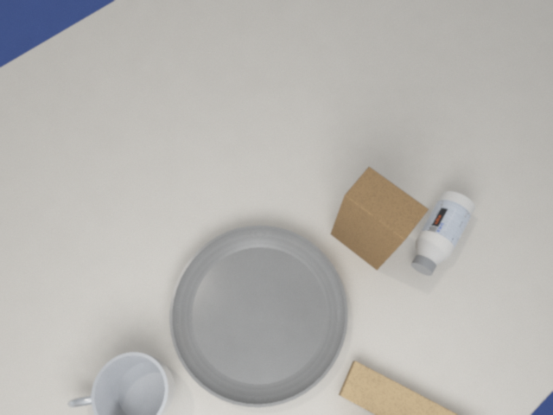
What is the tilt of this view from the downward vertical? 20°
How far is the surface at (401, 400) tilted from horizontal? 0°
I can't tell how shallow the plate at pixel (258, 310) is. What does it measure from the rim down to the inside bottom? 2 cm
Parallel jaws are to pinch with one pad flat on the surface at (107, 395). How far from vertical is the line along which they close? 84°
